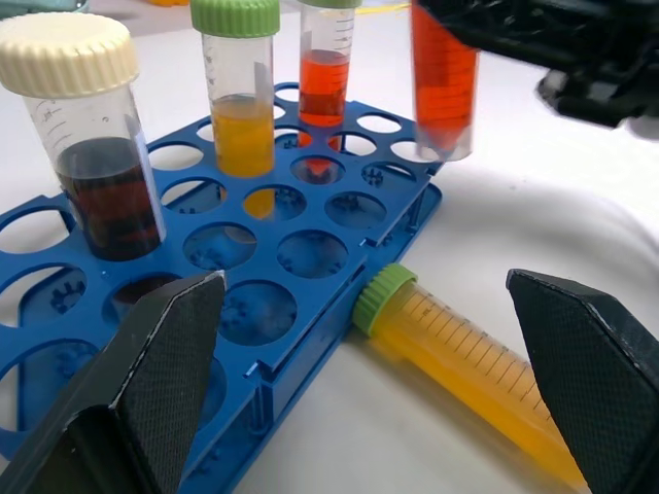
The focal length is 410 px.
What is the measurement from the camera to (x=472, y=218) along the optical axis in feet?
0.854

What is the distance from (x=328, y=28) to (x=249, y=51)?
0.232ft

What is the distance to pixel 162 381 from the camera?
0.066 meters

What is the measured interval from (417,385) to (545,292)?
10.1cm

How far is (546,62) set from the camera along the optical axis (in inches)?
6.05

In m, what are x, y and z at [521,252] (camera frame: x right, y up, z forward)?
(0.114, -0.003, 0.240)

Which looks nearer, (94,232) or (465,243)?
(94,232)

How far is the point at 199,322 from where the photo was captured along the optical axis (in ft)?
0.274

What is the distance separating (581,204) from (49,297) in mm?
325

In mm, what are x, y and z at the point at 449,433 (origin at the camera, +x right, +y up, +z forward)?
(47, -73, 158)

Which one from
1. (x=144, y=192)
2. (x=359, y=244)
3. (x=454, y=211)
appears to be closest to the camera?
(x=144, y=192)

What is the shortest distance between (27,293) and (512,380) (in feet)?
0.697

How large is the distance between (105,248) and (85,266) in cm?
1.0

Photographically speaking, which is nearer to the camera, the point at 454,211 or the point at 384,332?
the point at 384,332

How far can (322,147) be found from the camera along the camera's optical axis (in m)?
0.226

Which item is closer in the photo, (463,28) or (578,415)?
(578,415)

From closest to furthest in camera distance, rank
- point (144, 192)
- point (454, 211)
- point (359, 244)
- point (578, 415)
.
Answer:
1. point (578, 415)
2. point (144, 192)
3. point (359, 244)
4. point (454, 211)

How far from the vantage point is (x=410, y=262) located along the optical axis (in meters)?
0.227

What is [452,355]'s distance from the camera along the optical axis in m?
0.160

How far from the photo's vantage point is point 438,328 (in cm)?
16.6

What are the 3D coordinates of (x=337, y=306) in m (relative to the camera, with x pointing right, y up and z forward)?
(0.003, -0.022, 0.155)

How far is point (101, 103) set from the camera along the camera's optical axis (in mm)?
113

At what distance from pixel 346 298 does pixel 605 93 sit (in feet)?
0.428
